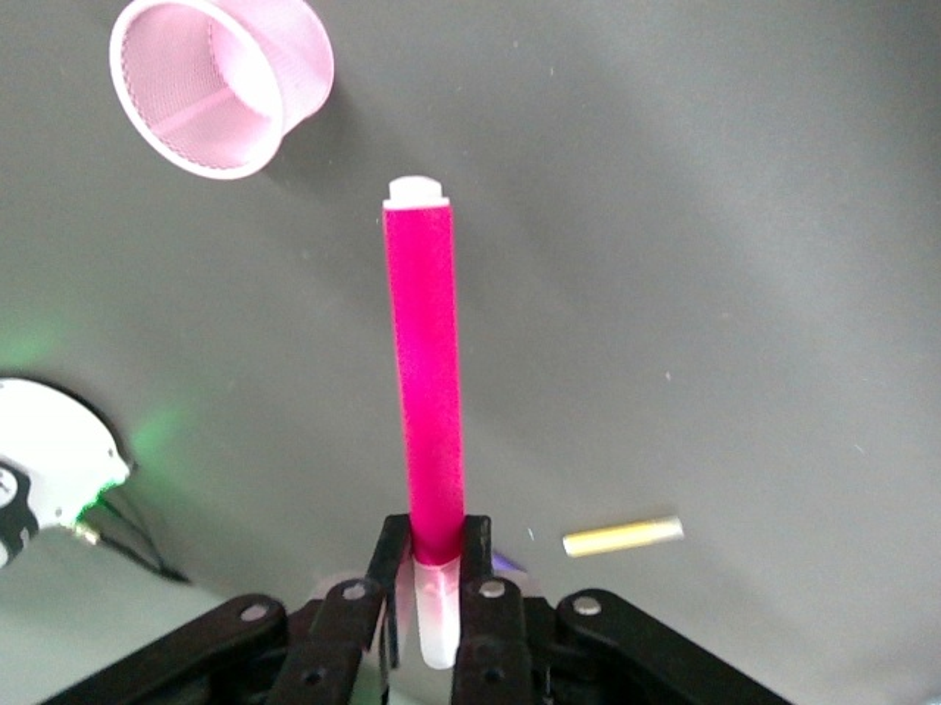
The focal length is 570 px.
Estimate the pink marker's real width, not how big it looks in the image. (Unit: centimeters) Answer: 1.3cm
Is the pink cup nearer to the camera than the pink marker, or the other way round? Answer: The pink marker
